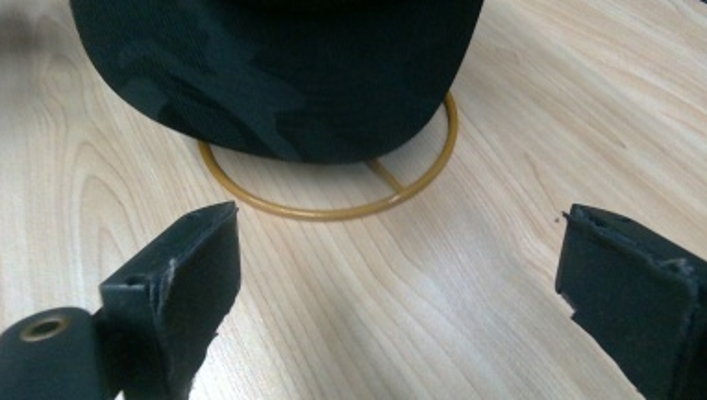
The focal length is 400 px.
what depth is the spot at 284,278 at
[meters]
Roughly 0.191 meters from the viewpoint.
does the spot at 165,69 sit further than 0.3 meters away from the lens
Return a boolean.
False
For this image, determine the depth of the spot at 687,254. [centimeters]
6.8 centimeters, roughly.
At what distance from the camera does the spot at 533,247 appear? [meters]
0.201 meters from the camera.
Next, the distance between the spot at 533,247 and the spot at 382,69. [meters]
That's roughly 0.115 meters.
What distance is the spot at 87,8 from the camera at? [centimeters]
17.6 centimeters, roughly.
